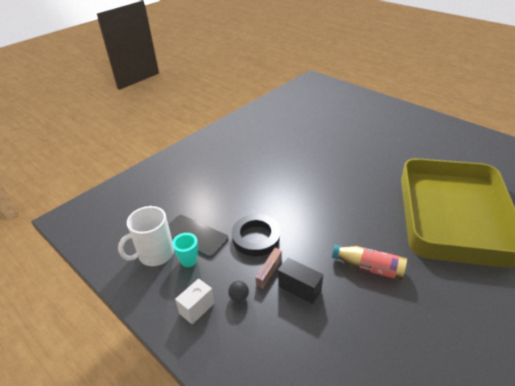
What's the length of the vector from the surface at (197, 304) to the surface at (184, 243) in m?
0.169
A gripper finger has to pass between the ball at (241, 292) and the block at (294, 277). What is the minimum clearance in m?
0.064
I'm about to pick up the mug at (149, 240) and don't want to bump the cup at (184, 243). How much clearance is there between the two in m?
0.018
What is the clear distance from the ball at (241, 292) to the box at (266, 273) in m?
0.023
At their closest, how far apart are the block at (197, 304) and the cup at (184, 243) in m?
0.071
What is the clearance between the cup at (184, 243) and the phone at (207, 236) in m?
0.011
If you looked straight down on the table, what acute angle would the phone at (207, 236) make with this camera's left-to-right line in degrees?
32
